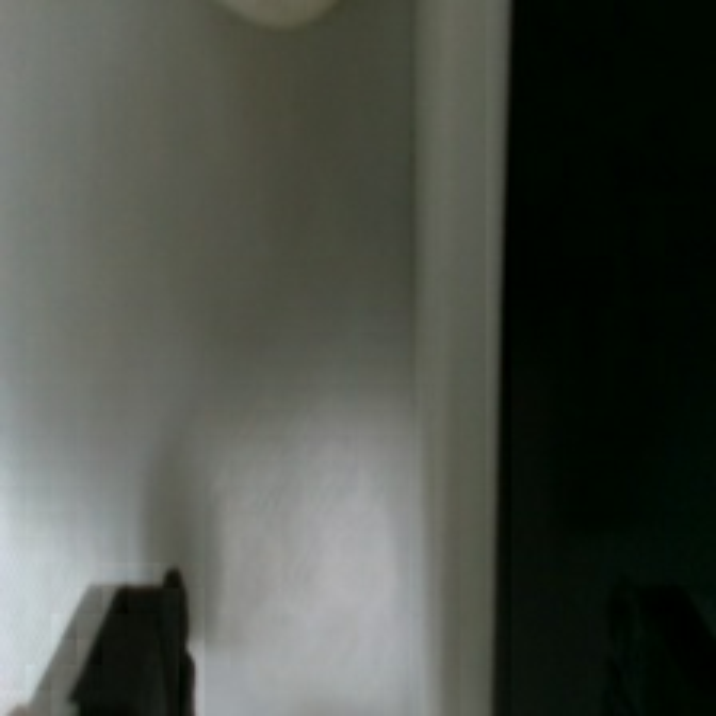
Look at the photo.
camera to the point at column 65, row 167 distance pls
A) 2 centimetres
B) 4 centimetres
C) 8 centimetres
D) 1 centimetre
C
If you measured straight from the point at column 624, row 43 to the point at column 529, row 650 with a ruler, what would you get?
A) 6 centimetres
B) 3 centimetres
C) 14 centimetres
A
If you stretched a string from the point at column 337, row 465 straight to the point at column 270, row 148, how long would it be?
A) 3 centimetres
B) 7 centimetres
C) 1 centimetre
D) 15 centimetres
A
